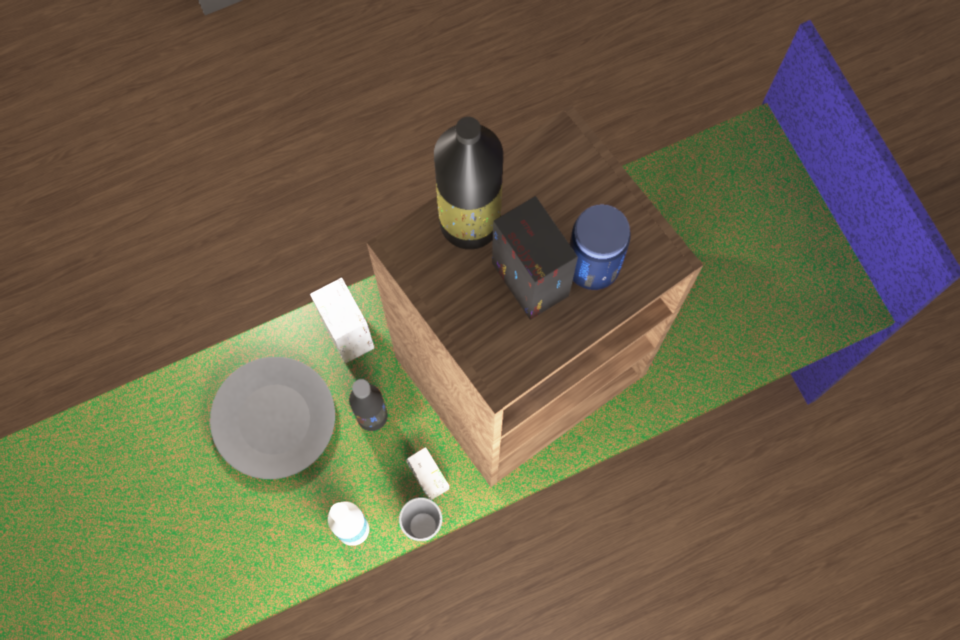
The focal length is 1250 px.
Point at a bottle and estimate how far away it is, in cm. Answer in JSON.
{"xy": [468, 183], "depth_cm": 156.3}
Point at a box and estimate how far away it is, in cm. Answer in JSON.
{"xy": [343, 320], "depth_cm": 225.7}
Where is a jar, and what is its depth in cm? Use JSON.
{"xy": [599, 246], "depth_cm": 163.8}
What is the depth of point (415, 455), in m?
2.32
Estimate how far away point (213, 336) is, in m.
3.15
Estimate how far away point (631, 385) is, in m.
2.40
